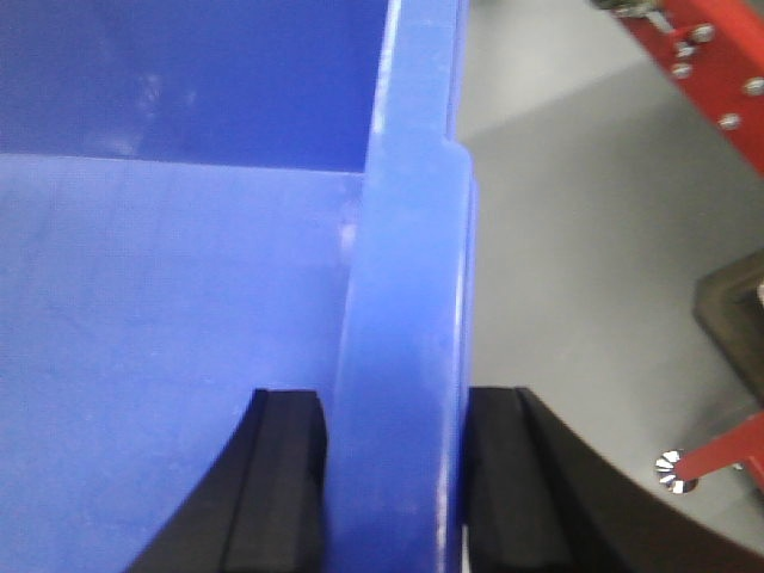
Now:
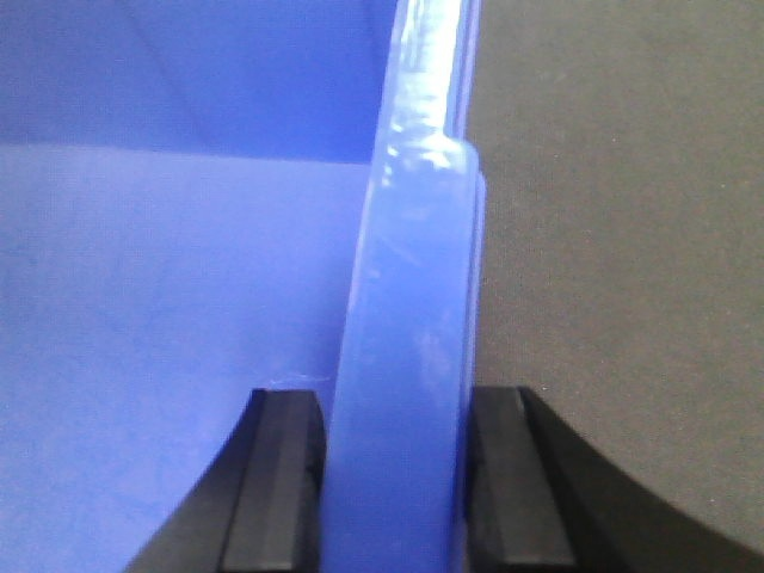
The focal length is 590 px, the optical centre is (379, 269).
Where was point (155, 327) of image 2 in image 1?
[139, 337]
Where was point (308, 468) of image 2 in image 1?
on the gripper
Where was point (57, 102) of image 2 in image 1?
[27, 93]
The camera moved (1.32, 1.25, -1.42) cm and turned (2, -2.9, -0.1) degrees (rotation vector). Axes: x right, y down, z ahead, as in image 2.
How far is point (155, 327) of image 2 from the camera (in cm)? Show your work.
Match in image 1: (139, 337)
Lens distortion: small
With the camera's turn undone = (139, 337) rotated by (-2, 2.9, 0.1) degrees = (172, 356)
Disparity in y = 356 − 327 = 29 px
Pixels from centre = 356 − 269 = 87 px
Depth = (focal length × move down − pixels from centre × move ahead) ÷ disparity = (590 × 1.25 − 87 × (-1.42)) ÷ 29 = (737.5 − (-123.54)) ÷ 29 = 861.04 ÷ 29 = 29.7 cm
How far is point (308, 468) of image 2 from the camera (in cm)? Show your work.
Match in image 1: it moves with the camera, so can't triangulate
Depth ≈ 9.1 cm
